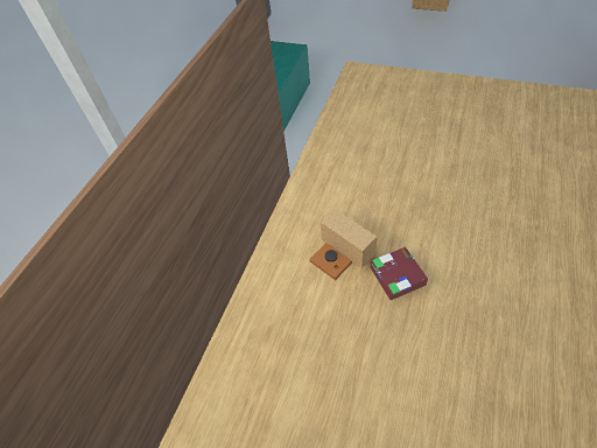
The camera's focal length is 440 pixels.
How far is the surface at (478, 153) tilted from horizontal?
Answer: 0 deg
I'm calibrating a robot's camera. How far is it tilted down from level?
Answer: 52 deg
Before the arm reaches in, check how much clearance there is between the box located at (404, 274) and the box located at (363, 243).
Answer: 14 mm
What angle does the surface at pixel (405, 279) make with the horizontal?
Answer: 1 deg
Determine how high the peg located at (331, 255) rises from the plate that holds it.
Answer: 7 mm
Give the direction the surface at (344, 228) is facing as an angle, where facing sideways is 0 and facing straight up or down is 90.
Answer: 89 deg
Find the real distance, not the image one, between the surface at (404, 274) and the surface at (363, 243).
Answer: 120 mm
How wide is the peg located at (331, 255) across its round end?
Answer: 32 mm
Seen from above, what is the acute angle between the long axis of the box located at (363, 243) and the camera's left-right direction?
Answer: 44 deg
